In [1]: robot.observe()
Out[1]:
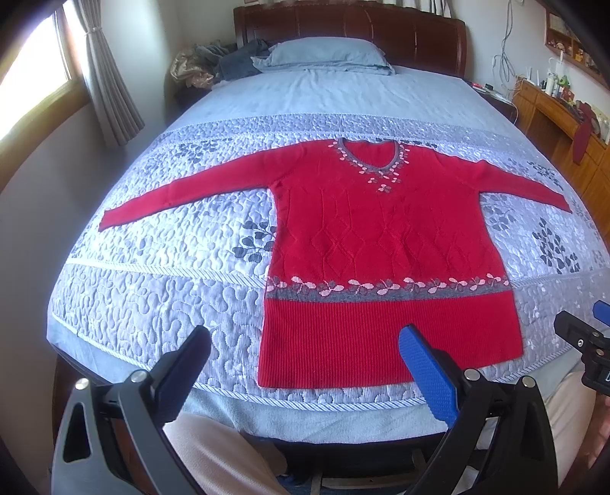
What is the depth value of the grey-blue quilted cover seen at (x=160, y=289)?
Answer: 0.318 m
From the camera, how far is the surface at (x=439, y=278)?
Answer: 0.310 m
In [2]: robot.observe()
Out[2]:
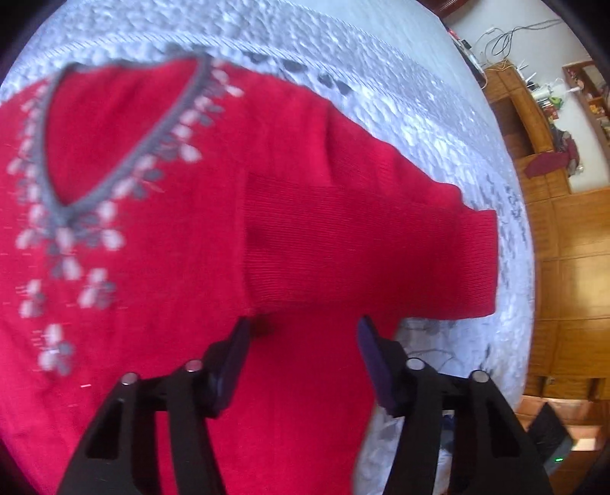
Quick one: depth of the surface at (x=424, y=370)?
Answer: 0.069 m
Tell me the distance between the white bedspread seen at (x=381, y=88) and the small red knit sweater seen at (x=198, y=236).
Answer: 0.285 m
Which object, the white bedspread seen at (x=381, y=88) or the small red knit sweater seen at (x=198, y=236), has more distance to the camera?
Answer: The white bedspread
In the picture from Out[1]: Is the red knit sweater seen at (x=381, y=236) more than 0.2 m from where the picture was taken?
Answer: Yes
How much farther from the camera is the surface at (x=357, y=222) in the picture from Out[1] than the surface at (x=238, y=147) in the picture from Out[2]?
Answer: 0.238 m
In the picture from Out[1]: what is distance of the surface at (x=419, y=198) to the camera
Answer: 0.424 m
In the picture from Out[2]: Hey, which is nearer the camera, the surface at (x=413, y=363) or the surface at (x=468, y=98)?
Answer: The surface at (x=413, y=363)
